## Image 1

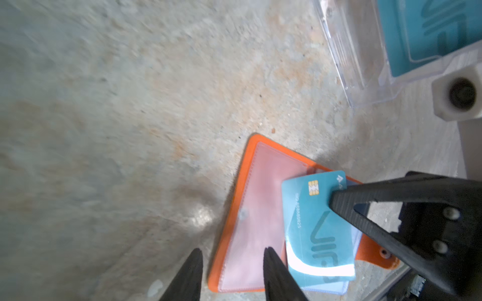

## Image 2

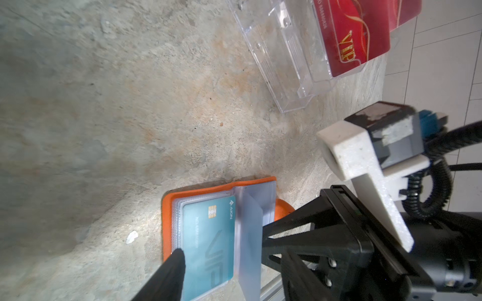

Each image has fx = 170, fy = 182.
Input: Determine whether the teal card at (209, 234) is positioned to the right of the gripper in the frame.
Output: no
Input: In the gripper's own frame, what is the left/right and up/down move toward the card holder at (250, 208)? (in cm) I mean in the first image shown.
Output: Shift it 1.4 cm right and 0.5 cm up.
